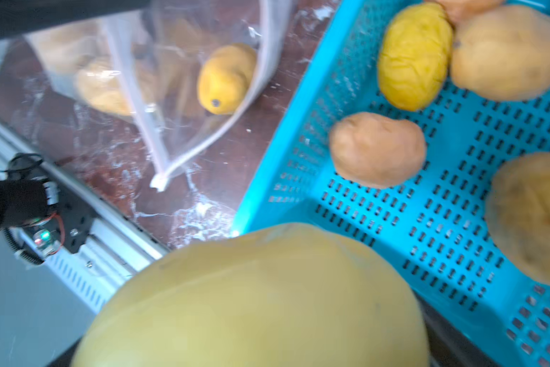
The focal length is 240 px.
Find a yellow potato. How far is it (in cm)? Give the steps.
Pixel: (376, 146)
Endpoints: (329, 141), (424, 161)
Apparent span = sqrt((424 - 329)^2 + (161 - 141)^2) = 97 px
True span ≈ 8.1 cm
Distance = focal length * true span / apparent span = 240 * 8.1 / 97 = 20.0 cm
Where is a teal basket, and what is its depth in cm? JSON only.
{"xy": [531, 324], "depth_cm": 19.2}
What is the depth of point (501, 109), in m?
0.227
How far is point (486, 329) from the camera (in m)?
0.213
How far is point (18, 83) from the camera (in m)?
0.435
